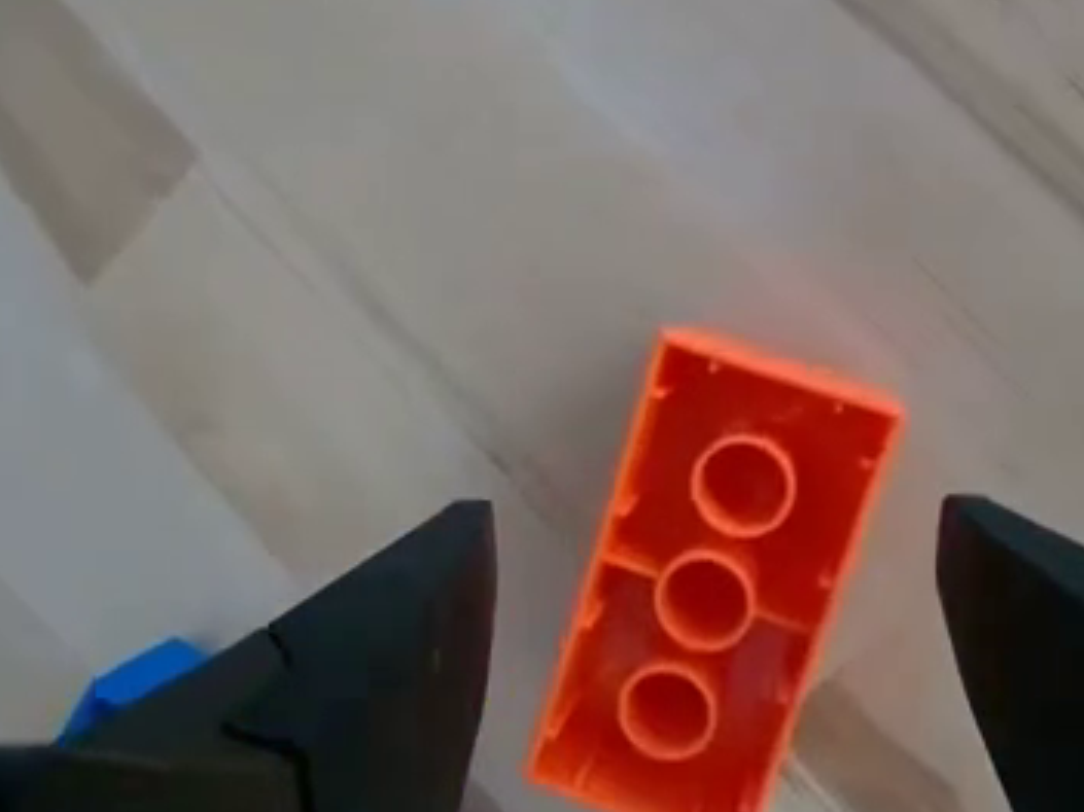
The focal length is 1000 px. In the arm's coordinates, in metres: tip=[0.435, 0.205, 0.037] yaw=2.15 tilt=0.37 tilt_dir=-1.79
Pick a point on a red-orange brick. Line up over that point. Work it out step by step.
Red-orange brick: at (714, 585)
Going straight down, the gripper lands at: (754, 503)
Error right in the picture ≈ -0.005 m
Error up in the picture ≈ -0.011 m
Picture right, in the arm's axes = (cos(yaw), sin(yaw)) = (cos(2.15), sin(2.15)) = (-0.547, 0.837)
Picture up, in the arm's axes = (-sin(yaw), cos(yaw)) = (-0.837, -0.547)
Move = error right · picture right + error up · picture up = -0.005 · (-0.547, 0.837) + (-0.011) · (-0.837, -0.547) = (0.012, 0.002) m
Target = tip + move = (0.435, 0.205) + (0.012, 0.002) = (0.447, 0.207) m
Distance to move = √(0.012² + 0.002²) = 0.012 m
Lined up before the move (within 0.02 m)? 0.012 < 0.02, so yes
